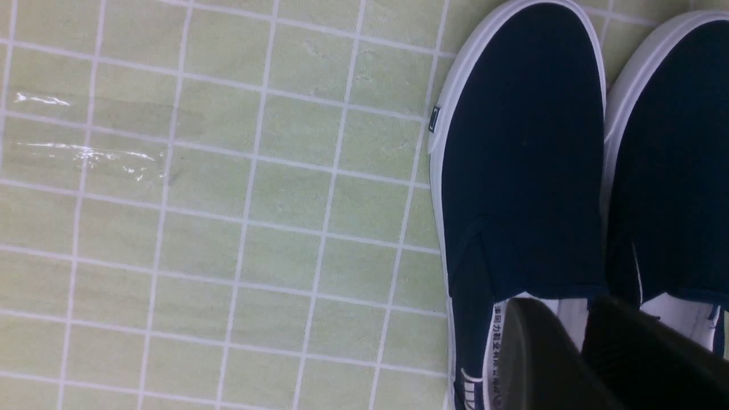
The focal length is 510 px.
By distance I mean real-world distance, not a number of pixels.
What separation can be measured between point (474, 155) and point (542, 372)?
0.196 m

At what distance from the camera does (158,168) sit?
1.013ft

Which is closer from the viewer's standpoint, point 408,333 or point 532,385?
point 532,385

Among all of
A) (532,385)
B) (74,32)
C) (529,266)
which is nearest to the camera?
(532,385)

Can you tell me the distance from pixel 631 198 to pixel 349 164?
0.160m

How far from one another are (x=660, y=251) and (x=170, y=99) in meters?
0.282

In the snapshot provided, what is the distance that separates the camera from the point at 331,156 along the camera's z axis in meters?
0.312

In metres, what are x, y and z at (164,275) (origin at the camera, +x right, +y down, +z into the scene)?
(-0.125, 0.039, 0.318)

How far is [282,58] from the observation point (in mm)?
302

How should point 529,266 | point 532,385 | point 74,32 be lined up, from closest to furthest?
point 532,385 < point 529,266 < point 74,32

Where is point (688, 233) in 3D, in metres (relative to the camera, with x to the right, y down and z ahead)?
(0.161, 0.011, 0.260)

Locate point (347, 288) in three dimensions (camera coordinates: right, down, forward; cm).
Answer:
(-1.2, 4.9, 32.5)

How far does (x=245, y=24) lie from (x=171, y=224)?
127 millimetres

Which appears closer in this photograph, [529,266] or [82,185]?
[529,266]

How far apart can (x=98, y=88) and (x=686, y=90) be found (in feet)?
1.075

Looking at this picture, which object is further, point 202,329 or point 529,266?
point 202,329

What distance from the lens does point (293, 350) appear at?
329mm

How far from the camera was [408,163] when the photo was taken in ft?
1.032

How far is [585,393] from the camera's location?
8.4cm

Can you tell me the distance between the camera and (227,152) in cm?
30.9

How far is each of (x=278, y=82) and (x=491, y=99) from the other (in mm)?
124

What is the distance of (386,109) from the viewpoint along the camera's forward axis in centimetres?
30.9

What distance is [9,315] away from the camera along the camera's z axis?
12.52 inches
